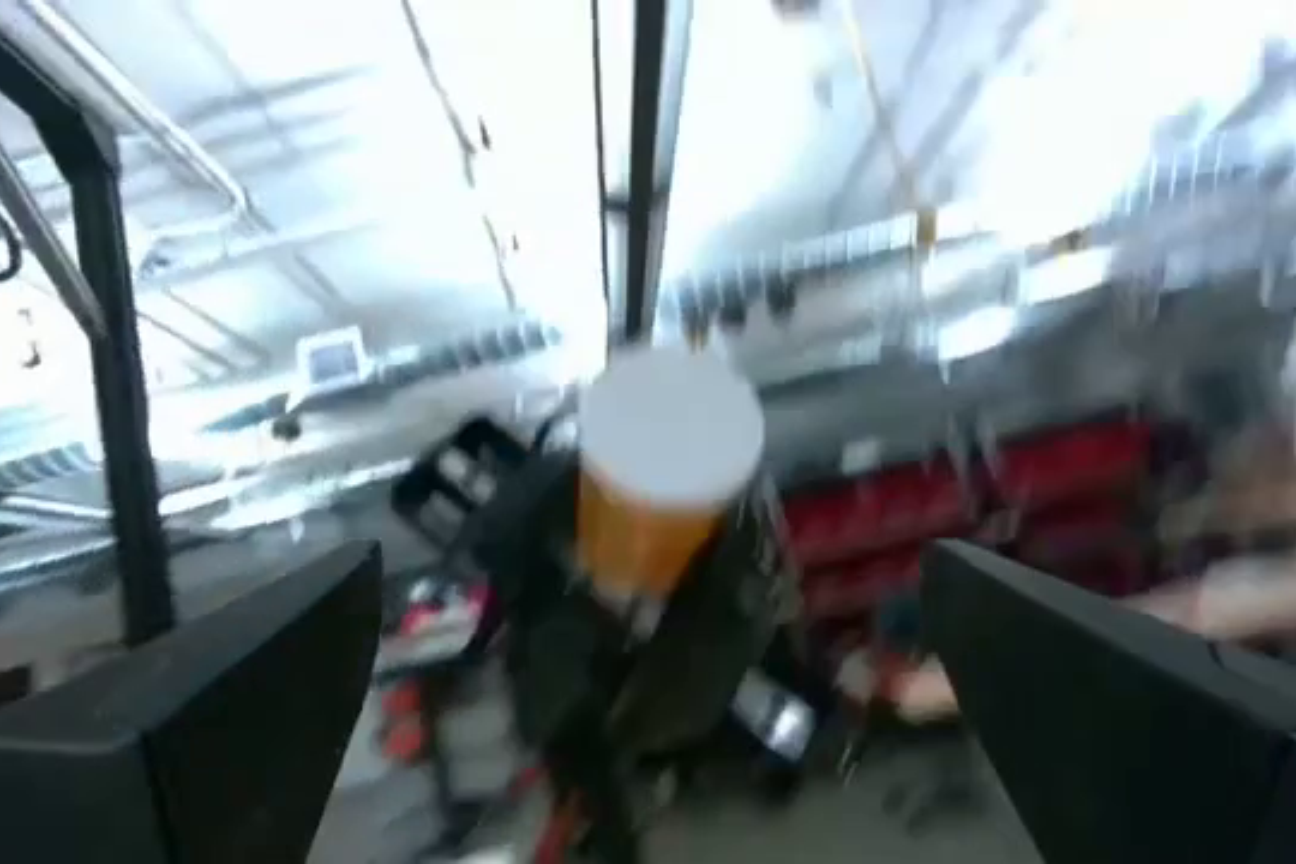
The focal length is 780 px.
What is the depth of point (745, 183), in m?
3.617
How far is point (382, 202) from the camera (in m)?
3.353
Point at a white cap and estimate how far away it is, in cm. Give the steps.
Location: (673, 418)
Edges: (582, 428), (762, 428)
Apparent size = 762 − 582 = 180 px
Physical size ≈ 4.3 cm
Depth = focal length × physical size ÷ apparent size = 780 × 4.3 ÷ 180 = 18.6 cm
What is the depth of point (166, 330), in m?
3.766
